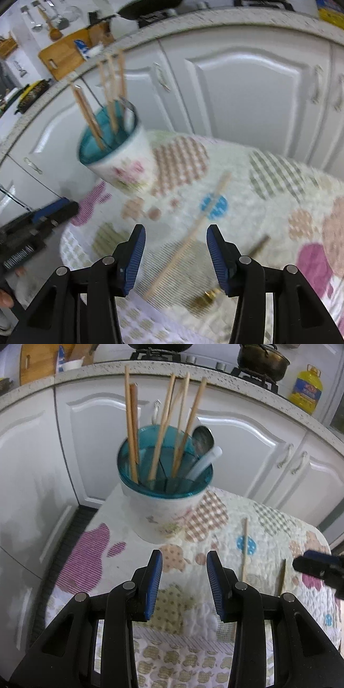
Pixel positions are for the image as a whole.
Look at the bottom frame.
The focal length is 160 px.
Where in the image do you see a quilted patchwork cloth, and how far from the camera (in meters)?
(265, 529), 0.305 meters

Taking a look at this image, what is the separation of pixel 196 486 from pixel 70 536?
0.801 m

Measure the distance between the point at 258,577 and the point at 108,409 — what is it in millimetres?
600

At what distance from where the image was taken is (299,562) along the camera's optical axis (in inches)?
5.03

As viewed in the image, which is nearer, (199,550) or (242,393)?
(199,550)

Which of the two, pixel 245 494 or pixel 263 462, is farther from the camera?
pixel 245 494

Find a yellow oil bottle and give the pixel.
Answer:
(308,388)

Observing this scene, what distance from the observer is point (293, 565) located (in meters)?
0.133

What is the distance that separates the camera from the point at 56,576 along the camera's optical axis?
1.953 ft

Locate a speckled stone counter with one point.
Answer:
(159, 368)

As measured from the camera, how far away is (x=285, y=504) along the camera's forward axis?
59.2cm

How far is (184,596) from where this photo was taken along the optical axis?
0.205 metres

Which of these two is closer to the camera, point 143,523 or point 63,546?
point 143,523

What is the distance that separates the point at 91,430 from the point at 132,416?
0.431 metres

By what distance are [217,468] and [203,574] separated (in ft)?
1.355

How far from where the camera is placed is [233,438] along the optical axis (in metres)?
0.439

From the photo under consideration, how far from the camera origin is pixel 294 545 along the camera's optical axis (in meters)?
0.288

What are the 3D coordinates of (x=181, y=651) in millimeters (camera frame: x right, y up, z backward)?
(7, -172, -154)

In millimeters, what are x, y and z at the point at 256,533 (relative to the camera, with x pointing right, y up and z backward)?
(167, -35, -295)

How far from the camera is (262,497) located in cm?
59.9

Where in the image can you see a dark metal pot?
(263, 360)
